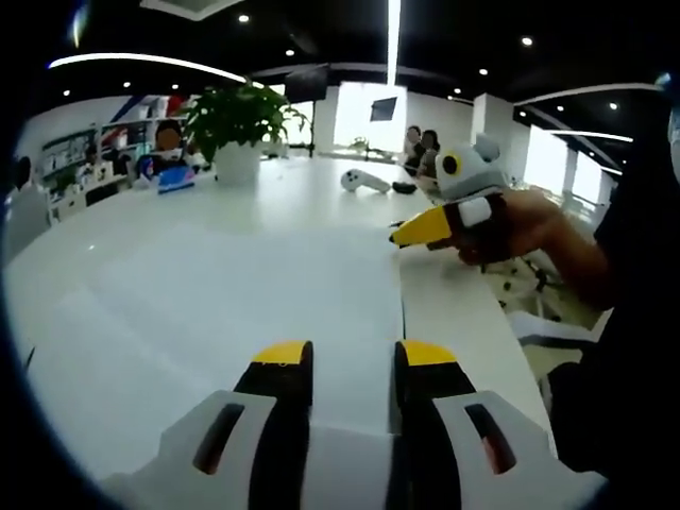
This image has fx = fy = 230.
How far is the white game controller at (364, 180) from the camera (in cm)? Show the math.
Real span: about 11.9 cm
Endpoints: (341, 179), (386, 182)
Span in pixels = sqrt((386 - 341)^2 + (182 - 179)^2) = 45 px
Distance from the camera = focal length * real span / span in pixels = 230 * 11.9 / 45 = 60.8 cm
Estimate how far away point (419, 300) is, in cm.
18.6
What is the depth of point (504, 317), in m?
0.165
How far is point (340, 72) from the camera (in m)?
4.132
